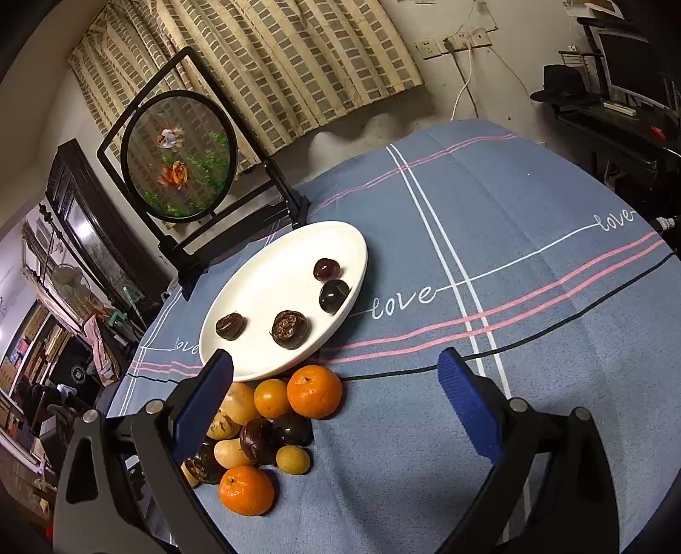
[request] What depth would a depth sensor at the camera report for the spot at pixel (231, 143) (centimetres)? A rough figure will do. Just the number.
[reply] 42
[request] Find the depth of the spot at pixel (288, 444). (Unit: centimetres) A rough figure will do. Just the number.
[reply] 18
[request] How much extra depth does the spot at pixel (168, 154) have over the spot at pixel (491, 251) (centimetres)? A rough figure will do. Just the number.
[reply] 20
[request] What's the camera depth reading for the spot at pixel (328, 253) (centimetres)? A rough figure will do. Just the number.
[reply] 35
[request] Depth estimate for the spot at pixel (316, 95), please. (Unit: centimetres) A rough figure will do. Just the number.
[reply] 80
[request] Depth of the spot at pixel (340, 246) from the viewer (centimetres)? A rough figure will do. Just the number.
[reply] 34
